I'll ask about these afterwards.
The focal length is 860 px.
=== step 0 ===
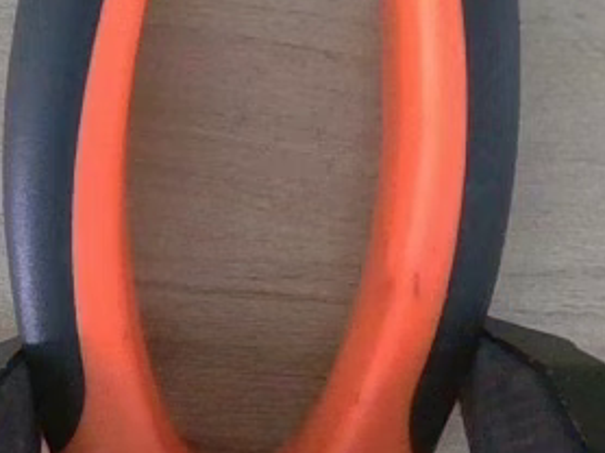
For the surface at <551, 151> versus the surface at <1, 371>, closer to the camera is the surface at <1, 371>.
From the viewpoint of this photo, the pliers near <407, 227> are 9.2 cm away.
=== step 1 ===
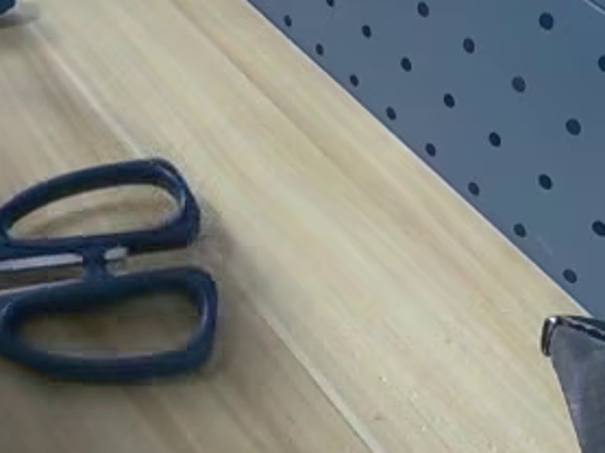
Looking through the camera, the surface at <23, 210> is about 30.7 cm away.
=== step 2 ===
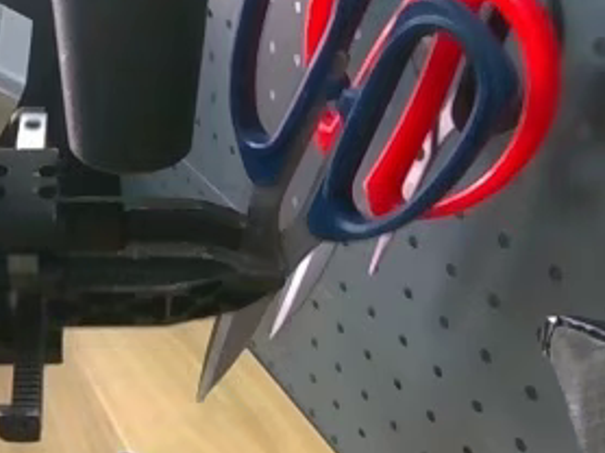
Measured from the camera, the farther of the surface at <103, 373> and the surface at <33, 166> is the surface at <103, 373>.
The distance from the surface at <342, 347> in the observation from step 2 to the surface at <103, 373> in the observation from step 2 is 14.5 cm.
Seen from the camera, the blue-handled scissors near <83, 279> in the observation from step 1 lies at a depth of 28.8 cm.
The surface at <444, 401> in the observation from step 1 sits 28.8 cm from the camera.
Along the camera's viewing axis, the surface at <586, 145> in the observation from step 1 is 30.8 cm out.
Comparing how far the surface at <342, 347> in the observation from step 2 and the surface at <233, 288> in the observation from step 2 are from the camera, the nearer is the surface at <233, 288> in the observation from step 2.
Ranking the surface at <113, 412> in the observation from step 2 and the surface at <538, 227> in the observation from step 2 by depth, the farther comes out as the surface at <113, 412> in the observation from step 2.
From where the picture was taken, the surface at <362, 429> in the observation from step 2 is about 45.5 cm away.
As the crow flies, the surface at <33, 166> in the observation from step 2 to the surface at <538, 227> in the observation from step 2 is 16.6 cm.
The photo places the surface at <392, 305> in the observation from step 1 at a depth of 31.4 cm.
